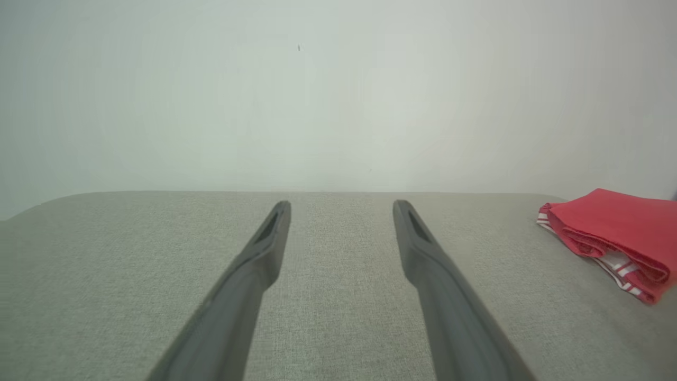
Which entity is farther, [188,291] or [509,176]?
[509,176]

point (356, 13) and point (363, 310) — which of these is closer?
point (363, 310)

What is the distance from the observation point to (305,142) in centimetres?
58.2

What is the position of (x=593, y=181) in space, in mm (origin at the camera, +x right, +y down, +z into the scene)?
(808, -57, 773)

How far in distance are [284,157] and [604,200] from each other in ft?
1.93

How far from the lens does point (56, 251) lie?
0.901 ft

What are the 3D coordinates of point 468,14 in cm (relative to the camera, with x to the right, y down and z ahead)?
(27.3, -38.6, 51.7)

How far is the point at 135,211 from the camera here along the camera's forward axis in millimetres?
360

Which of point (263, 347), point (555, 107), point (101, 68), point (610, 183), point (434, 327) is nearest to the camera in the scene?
point (434, 327)

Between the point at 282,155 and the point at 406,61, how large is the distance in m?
0.34

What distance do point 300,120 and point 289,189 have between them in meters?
0.16

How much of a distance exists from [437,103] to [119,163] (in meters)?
0.72

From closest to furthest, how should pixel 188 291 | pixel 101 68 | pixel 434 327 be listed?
pixel 434 327 → pixel 188 291 → pixel 101 68

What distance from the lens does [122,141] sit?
519mm

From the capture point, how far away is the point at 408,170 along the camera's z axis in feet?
2.15

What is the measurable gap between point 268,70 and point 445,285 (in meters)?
0.55

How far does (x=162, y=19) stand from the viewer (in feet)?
1.45

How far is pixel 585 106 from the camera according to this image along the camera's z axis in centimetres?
65.3

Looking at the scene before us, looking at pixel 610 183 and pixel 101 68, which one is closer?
pixel 101 68

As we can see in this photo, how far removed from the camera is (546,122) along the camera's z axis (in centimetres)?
65.7

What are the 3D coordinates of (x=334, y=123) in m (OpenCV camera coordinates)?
(-0.009, -0.171, 0.573)

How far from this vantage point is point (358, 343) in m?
0.21

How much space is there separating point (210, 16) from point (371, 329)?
0.57 m
